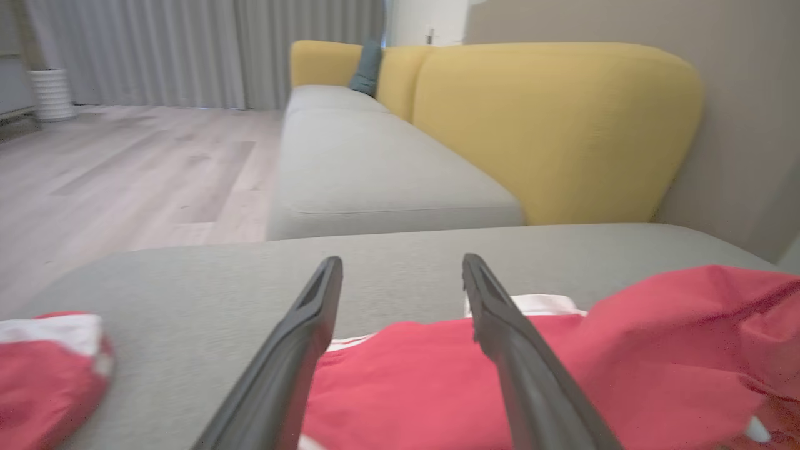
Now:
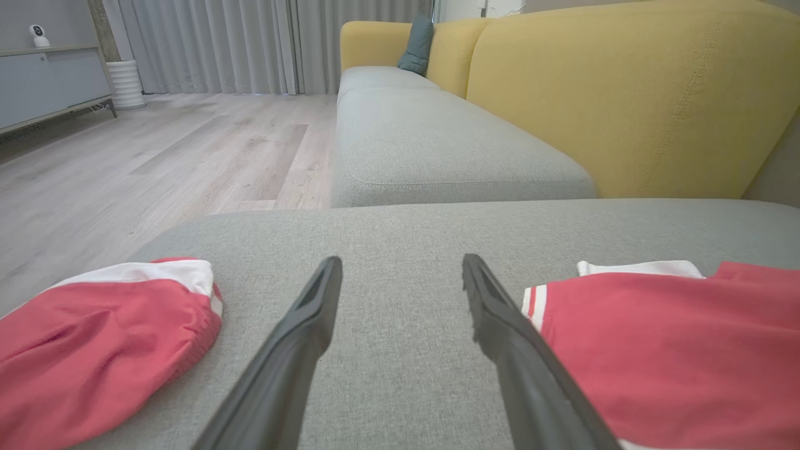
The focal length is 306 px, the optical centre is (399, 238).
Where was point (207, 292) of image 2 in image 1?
[92, 352]
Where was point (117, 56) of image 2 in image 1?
[44, 64]
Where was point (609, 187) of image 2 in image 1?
[534, 212]
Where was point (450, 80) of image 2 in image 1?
[398, 103]
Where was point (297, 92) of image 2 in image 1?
[246, 107]
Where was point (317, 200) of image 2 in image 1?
[261, 222]
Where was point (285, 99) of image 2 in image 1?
[233, 113]
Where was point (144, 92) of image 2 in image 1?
[74, 103]
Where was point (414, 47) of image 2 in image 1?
[364, 68]
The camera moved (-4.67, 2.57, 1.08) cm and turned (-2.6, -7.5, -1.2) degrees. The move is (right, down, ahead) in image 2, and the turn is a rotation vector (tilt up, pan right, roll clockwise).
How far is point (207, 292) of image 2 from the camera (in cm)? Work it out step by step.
Match in image 1: (92, 352)
Lens distortion: too large to triangulate
Depth by eye: about 22.0 cm
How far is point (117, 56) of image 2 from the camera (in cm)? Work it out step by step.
Match in image 1: (44, 64)
Lens distortion: too large to triangulate
Depth by eye: about 240.1 cm
